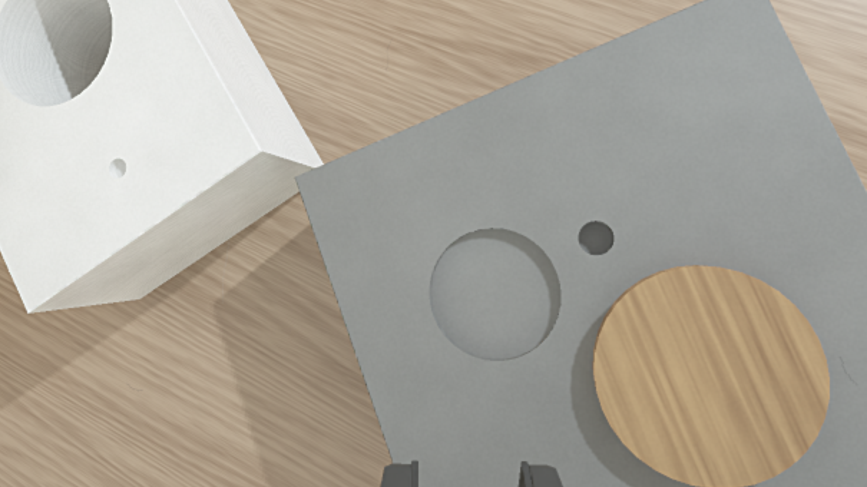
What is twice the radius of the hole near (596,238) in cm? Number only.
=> 1
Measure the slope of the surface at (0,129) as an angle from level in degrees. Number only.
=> 0
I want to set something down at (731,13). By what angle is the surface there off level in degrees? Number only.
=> 0
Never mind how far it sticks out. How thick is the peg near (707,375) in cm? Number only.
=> 5
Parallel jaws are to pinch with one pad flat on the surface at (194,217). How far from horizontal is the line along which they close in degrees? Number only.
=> 0
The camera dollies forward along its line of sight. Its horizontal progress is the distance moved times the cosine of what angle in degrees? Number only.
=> 79
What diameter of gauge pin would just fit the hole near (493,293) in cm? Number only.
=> 3
